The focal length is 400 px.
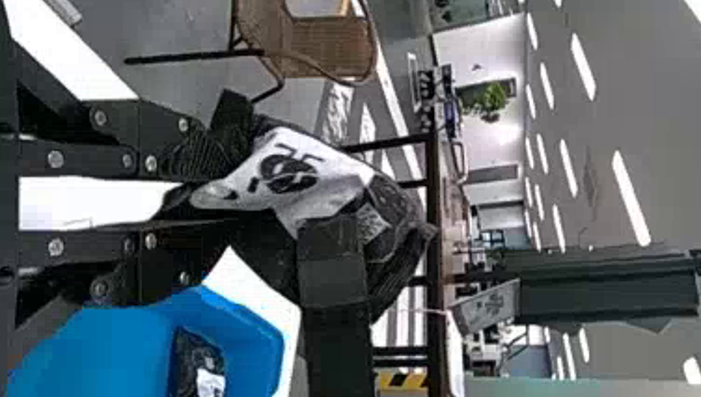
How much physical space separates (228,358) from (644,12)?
4.883m

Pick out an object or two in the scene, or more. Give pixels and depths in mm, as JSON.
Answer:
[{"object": "packet", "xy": [194, 381], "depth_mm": 436}]

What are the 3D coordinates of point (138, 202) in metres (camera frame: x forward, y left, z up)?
(0.448, 0.233, -0.004)

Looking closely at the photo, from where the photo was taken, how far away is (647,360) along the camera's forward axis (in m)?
4.199

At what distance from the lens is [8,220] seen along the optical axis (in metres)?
0.102

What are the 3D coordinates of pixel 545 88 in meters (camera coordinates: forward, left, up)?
(7.714, -3.769, 2.131)

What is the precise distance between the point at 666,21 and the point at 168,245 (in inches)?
181.03

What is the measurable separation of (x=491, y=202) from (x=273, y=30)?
8761mm

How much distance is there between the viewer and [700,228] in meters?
3.126

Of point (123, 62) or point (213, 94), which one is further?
point (213, 94)

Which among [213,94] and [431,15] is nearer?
[213,94]

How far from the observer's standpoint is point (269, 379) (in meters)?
0.510

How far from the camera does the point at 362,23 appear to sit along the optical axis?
1.639m

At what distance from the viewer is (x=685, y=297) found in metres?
1.587

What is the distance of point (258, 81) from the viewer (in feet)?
7.265

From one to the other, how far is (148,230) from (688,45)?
4205 mm

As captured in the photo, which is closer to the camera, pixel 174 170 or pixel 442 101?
pixel 174 170

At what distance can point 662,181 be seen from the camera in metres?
3.689
